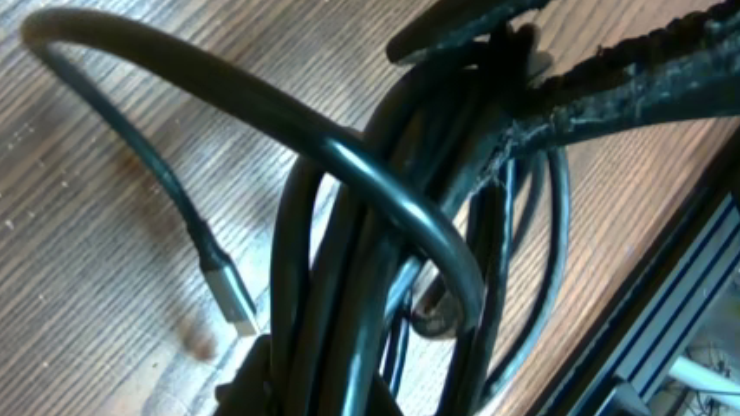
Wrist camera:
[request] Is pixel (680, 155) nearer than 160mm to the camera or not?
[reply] no
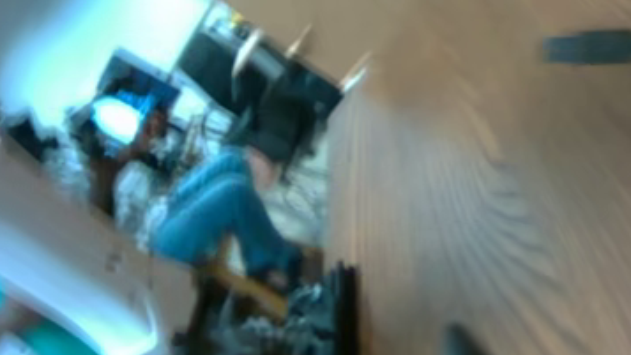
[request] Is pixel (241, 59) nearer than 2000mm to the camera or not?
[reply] no
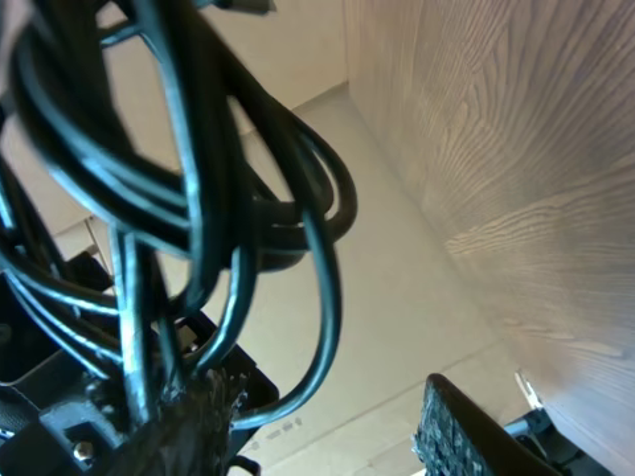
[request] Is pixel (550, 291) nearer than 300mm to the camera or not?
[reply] no
